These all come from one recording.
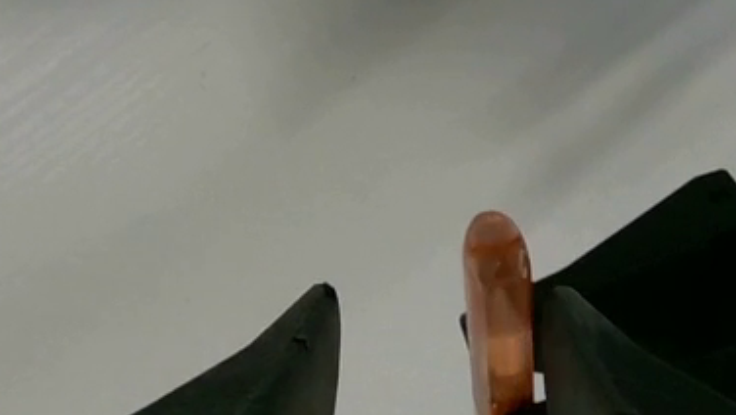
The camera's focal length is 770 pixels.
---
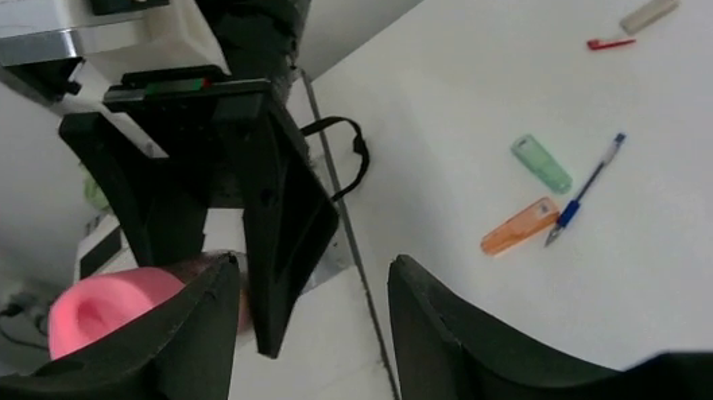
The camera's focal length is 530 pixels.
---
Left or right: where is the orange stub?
right

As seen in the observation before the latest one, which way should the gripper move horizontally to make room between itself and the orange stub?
left

